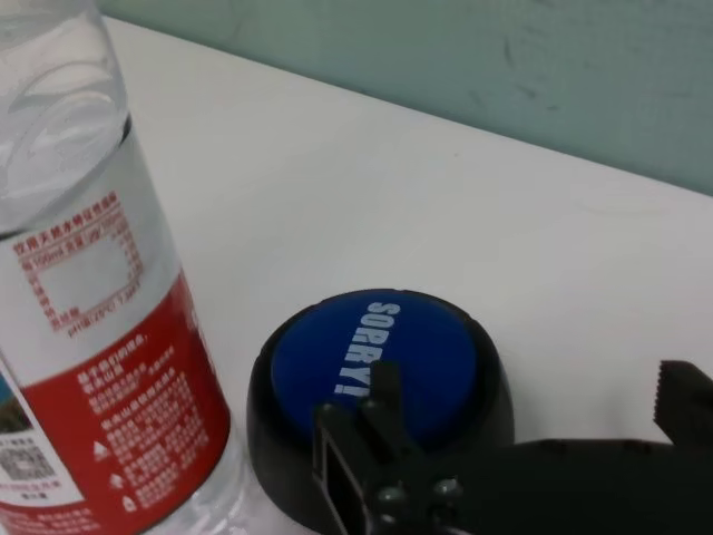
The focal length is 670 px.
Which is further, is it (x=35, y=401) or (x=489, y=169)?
(x=489, y=169)

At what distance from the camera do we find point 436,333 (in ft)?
0.70

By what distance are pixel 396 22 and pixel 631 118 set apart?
0.16 m

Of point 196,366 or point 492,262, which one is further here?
point 492,262

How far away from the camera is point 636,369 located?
0.25 meters

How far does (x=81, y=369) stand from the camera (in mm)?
136

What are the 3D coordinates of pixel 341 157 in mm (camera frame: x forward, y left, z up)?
(398, 15, 70)

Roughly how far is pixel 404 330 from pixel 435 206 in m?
0.14

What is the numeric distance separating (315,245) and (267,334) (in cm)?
6.4

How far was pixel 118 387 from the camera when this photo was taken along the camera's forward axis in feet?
0.47

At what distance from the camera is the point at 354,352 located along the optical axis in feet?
0.68

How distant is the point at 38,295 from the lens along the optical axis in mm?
124

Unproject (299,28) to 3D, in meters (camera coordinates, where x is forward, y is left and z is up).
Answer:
(0.491, 0.049, 0.180)

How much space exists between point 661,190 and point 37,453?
0.980 feet

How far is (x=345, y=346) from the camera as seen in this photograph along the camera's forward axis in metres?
0.21

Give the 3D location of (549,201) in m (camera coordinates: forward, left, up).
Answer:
(0.338, -0.092, 0.038)

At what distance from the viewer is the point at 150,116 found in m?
0.47

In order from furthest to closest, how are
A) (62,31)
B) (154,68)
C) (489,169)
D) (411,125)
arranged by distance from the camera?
(154,68), (411,125), (489,169), (62,31)

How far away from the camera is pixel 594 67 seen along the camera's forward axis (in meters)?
0.34

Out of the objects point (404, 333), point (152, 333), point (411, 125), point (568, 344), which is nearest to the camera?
point (152, 333)

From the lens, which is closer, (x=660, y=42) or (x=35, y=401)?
(x=35, y=401)

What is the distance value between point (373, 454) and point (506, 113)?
11.84 inches

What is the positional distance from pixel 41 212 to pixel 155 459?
0.07 m
